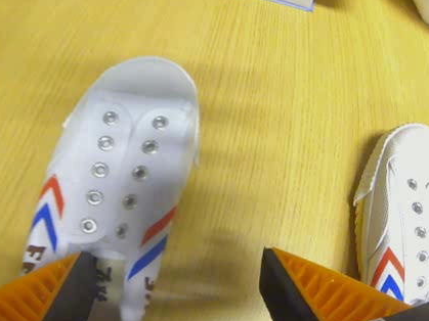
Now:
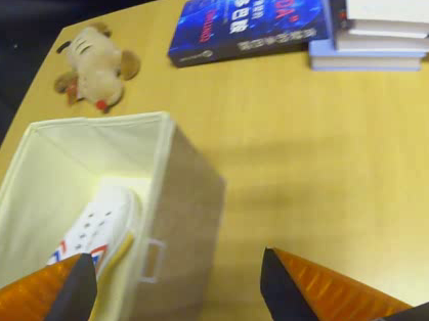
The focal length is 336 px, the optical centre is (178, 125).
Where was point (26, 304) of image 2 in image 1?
on the gripper
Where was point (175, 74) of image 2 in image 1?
out of view
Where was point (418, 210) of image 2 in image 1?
[239, 185]
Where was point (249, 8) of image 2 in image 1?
out of view
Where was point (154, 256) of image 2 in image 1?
out of view
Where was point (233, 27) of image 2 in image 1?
out of view
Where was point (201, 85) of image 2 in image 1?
out of view
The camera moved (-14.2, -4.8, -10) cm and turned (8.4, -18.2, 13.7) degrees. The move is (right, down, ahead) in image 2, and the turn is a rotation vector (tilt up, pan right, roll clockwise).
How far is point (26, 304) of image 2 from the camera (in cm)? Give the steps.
In image 1: it moves with the camera, so can't triangulate
Depth by eye ≈ 9.2 cm
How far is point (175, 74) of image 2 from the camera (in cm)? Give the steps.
In image 1: out of view, so can't triangulate
Depth by eye ≈ 58.3 cm
